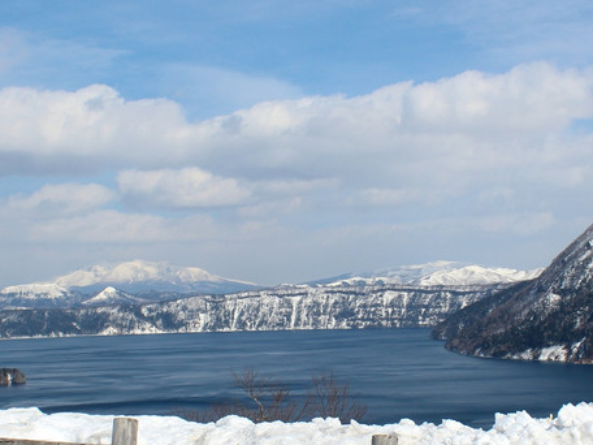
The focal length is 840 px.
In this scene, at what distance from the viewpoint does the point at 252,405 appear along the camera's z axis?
2868 inches

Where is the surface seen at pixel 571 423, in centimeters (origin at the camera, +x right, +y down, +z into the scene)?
(388, 285, 1152)

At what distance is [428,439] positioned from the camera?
11.7 m

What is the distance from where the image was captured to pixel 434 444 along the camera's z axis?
1145 centimetres

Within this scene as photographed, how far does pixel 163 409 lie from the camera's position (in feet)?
243

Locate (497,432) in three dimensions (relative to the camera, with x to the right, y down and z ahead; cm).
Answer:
(284, 300, 1157)

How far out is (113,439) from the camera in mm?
10762

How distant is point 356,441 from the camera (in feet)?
37.7

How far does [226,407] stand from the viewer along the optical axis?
2776 inches

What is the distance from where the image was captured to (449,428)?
12227mm

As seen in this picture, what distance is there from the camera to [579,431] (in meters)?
11.3
